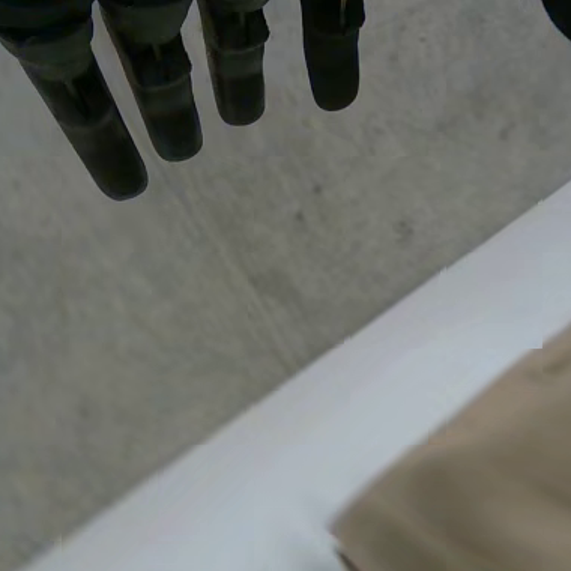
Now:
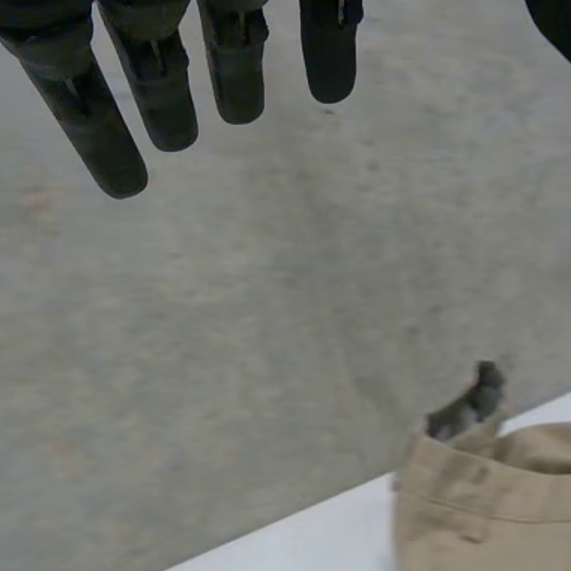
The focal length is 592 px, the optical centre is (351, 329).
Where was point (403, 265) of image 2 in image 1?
[272, 150]
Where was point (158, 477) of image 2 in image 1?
[65, 422]
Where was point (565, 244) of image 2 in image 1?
[439, 97]
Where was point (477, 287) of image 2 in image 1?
[356, 159]
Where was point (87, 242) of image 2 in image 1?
out of view
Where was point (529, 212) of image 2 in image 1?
[394, 70]
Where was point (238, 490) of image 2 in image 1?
[155, 417]
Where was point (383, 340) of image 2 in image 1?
[271, 232]
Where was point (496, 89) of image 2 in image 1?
out of view
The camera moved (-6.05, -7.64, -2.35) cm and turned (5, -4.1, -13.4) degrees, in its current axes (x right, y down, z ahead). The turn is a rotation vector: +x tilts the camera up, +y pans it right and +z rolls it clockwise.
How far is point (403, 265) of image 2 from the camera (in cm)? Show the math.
Same point in image 1: (272, 150)
Lens distortion: small
Without the rotation = (272, 150) rotated by (-5, 4.1, 13.4) degrees = (352, 197)
Parallax in y = 197 − 265 = -68 px
Pixels from centre = 197 − 329 = -132 px
Depth = (focal length × move down − pixels from centre × move ahead) / parallax = (592 × (-7.64) − (-132) × (-2.35)) / (-68) = (-4522.88 − 310.2) / (-68) = -4833.08 / (-68) = 71.1 cm
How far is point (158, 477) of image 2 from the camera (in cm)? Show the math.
Same point in image 1: (65, 422)
Lens distortion: small
Without the rotation = (65, 422) rotated by (-5, 4.1, 13.4) degrees = (93, 408)
Parallax in y = 408 − 477 = -69 px
Pixels from centre = 408 − 329 = 79 px
Depth = (focal length × move down − pixels from centre × move ahead) / parallax = (592 × (-7.64) − 79 × (-2.35)) / (-69) = (-4522.88 − (-185.65)) / (-69) = -4337.23 / (-69) = 62.9 cm
